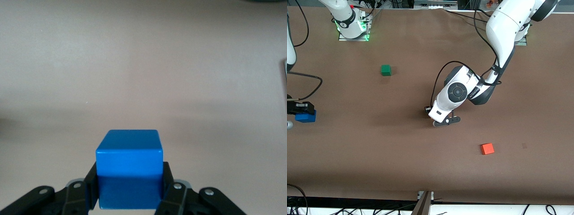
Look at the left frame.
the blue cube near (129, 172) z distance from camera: 4.9 in
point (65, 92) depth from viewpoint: 18.5 in
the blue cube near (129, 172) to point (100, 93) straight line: 14.6 in
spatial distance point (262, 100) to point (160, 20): 13.7 in
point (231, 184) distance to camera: 20.6 in
